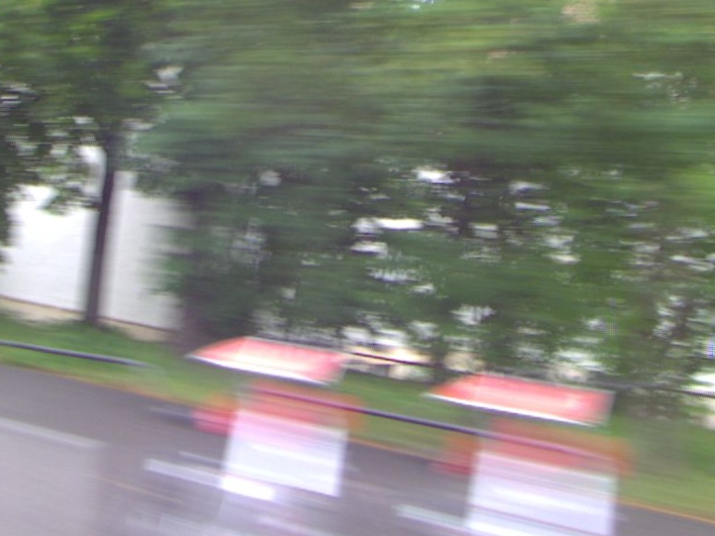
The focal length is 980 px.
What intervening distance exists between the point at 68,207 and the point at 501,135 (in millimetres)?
17006

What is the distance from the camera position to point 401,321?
9.11 m

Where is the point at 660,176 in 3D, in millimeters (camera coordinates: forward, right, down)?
(7452, 2180, -632)

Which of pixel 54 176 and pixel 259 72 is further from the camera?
pixel 54 176

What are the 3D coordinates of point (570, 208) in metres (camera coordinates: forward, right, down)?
(15.61, 3.23, -0.88)

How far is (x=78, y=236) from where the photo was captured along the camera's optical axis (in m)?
28.0

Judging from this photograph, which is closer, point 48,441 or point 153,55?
point 48,441

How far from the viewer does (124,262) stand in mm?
26937

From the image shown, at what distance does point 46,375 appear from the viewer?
10218 mm

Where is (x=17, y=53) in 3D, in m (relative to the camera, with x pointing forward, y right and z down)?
(15.85, -5.67, -3.42)

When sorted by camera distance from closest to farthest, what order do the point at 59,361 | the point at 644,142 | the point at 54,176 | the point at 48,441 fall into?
the point at 48,441, the point at 644,142, the point at 59,361, the point at 54,176

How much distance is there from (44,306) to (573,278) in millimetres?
22559

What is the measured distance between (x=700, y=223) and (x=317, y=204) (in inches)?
166

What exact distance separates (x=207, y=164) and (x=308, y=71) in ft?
10.6

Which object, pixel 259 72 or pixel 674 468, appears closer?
pixel 259 72

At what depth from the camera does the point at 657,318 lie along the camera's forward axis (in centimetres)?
851

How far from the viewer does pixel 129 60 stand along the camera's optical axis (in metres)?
13.1

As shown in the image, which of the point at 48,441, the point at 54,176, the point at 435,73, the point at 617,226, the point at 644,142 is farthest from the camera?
the point at 54,176

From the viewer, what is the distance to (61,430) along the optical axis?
740 centimetres

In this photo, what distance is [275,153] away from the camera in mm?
9439

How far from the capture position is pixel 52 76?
16.0 m

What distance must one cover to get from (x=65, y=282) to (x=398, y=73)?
23961 millimetres

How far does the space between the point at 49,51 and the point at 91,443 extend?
10.9m
